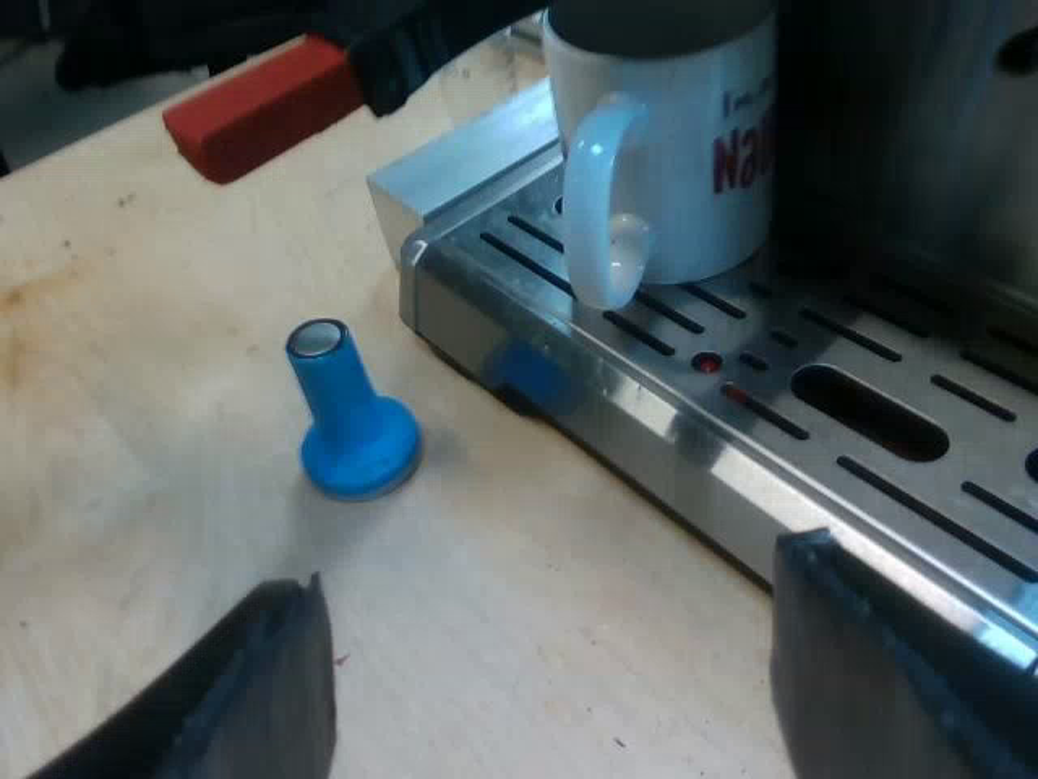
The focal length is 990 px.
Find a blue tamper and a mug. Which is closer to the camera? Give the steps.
Blue tamper: at (362, 445), depth ≈ 40.0 cm
Mug: at (665, 129), depth ≈ 33.5 cm
Compare the depths: 33.5 < 40.0
Closer: mug
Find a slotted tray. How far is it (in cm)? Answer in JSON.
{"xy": [849, 393], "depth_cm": 33.7}
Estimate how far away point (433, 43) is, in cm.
27.0
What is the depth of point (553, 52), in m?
0.339
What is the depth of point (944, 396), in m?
0.323
